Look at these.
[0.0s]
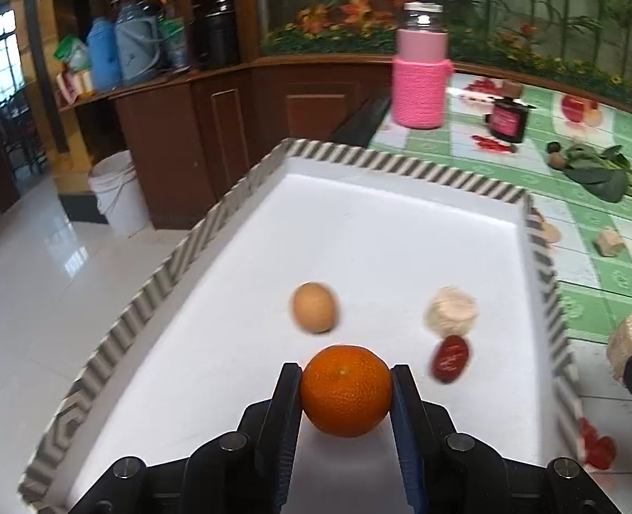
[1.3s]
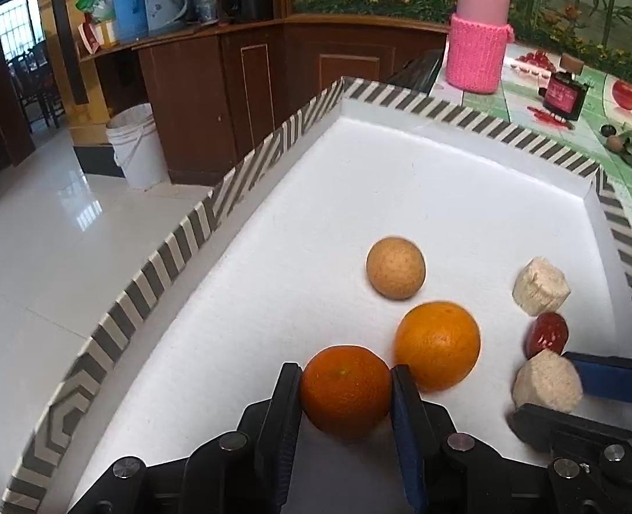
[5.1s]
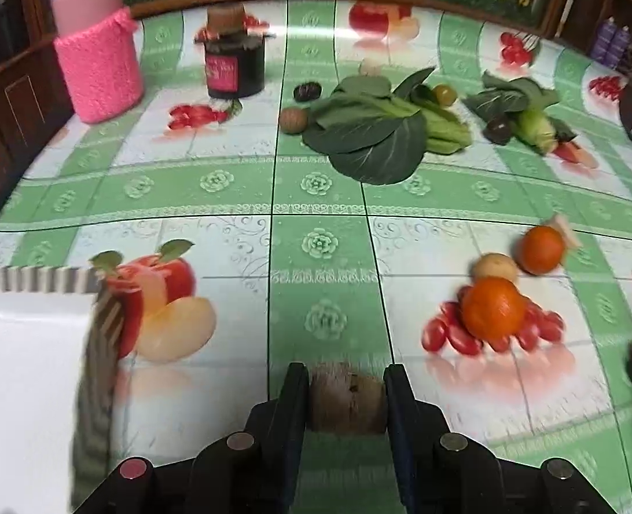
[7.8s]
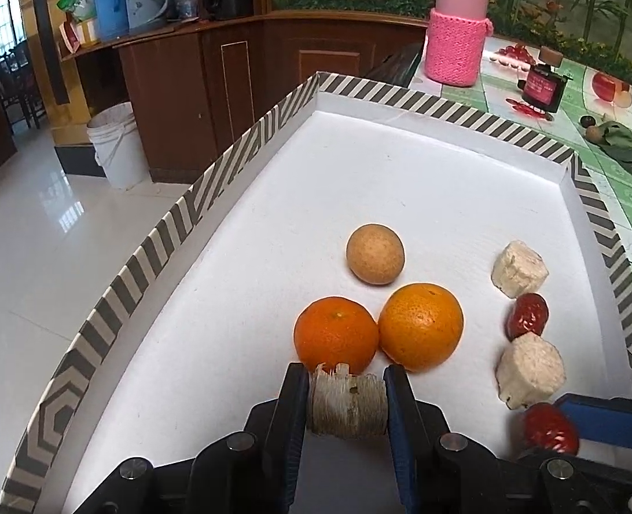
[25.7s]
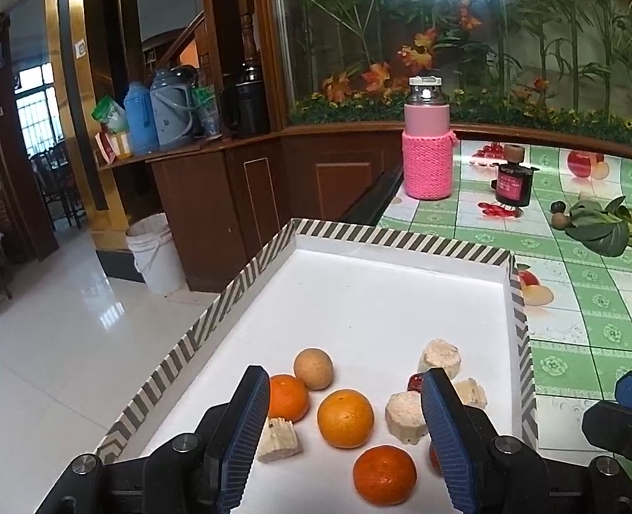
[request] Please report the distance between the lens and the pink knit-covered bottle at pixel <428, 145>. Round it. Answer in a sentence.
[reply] The pink knit-covered bottle at pixel <428, 145> lies at roughly 48 centimeters from the camera.
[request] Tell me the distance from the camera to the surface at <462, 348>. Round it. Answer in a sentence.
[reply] In this image, the depth of the surface at <462, 348> is roughly 25 centimeters.
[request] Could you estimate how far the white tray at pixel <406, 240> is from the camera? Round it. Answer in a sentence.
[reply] The white tray at pixel <406, 240> lies at roughly 33 centimeters from the camera.
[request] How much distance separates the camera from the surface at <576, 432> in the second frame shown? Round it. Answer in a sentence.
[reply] The estimated depth of the surface at <576, 432> in the second frame shown from the camera is 8 centimeters.
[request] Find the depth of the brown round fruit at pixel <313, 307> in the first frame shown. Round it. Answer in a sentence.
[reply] The image puts the brown round fruit at pixel <313, 307> in the first frame shown at a depth of 19 centimeters.
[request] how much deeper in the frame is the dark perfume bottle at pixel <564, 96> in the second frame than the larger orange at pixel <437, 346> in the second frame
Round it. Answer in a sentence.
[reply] From the camera, the dark perfume bottle at pixel <564, 96> in the second frame is more distant than the larger orange at pixel <437, 346> in the second frame by 25 centimeters.
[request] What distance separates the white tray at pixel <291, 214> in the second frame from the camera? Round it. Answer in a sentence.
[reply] Looking through the camera, the white tray at pixel <291, 214> in the second frame is about 19 centimeters away.
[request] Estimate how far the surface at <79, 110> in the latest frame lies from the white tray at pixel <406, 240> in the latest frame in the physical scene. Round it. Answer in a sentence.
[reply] The 3D distance between the white tray at pixel <406, 240> in the latest frame and the surface at <79, 110> in the latest frame comes to 205 centimeters.
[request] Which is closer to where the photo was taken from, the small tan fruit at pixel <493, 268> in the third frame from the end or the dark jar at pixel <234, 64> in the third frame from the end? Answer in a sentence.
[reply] Between the small tan fruit at pixel <493, 268> in the third frame from the end and the dark jar at pixel <234, 64> in the third frame from the end, the one closer to the camera is the small tan fruit.
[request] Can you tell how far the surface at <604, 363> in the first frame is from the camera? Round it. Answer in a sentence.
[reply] Along the camera's viewing axis, the surface at <604, 363> in the first frame is 17 centimeters out.
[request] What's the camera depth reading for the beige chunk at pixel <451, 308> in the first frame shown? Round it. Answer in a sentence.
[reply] Seen from the camera, the beige chunk at pixel <451, 308> in the first frame shown lies at a depth of 19 centimeters.
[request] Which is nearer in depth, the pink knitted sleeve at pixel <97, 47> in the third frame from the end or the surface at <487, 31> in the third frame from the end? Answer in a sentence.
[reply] Weighing the pink knitted sleeve at pixel <97, 47> in the third frame from the end against the surface at <487, 31> in the third frame from the end for camera distance, the nearer is the pink knitted sleeve at pixel <97, 47> in the third frame from the end.
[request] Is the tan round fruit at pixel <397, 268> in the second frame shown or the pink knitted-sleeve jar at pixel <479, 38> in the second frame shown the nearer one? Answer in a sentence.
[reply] Of the two, the tan round fruit at pixel <397, 268> in the second frame shown and the pink knitted-sleeve jar at pixel <479, 38> in the second frame shown, the one nearest the camera is the tan round fruit.
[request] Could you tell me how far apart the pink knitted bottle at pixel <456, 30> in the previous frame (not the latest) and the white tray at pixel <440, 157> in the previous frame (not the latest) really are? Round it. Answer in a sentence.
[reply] The distance of the pink knitted bottle at pixel <456, 30> in the previous frame (not the latest) from the white tray at pixel <440, 157> in the previous frame (not the latest) is about 25 centimeters.
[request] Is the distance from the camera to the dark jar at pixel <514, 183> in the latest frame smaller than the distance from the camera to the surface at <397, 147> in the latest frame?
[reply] yep
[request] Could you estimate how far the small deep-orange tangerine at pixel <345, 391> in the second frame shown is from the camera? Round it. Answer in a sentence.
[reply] The z-distance from the camera to the small deep-orange tangerine at pixel <345, 391> in the second frame shown is 10 centimeters.
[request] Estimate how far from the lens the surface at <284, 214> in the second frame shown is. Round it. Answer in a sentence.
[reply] The distance from the camera to the surface at <284, 214> in the second frame shown is 19 centimeters.
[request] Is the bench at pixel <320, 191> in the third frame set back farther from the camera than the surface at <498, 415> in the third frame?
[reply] yep
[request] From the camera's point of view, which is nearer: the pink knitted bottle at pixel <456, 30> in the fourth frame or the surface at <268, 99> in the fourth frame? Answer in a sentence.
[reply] When the pink knitted bottle at pixel <456, 30> in the fourth frame and the surface at <268, 99> in the fourth frame are compared by distance to the camera, the closer is the pink knitted bottle at pixel <456, 30> in the fourth frame.
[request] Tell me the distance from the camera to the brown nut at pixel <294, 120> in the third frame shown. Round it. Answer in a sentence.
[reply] The camera's distance to the brown nut at pixel <294, 120> in the third frame shown comes out to 26 centimeters.
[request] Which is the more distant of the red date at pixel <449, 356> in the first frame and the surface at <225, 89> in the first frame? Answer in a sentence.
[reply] Between the red date at pixel <449, 356> in the first frame and the surface at <225, 89> in the first frame, the one lying at greater depth is the surface at <225, 89> in the first frame.
